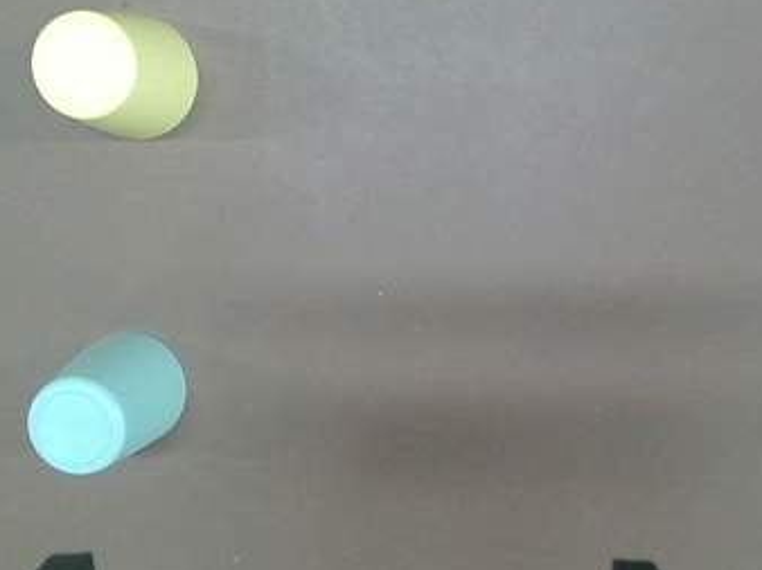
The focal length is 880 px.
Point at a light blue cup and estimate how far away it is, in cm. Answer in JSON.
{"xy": [116, 395], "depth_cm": 48.2}
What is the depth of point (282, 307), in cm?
55.4
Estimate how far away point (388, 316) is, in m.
0.55
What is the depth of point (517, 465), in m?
0.56
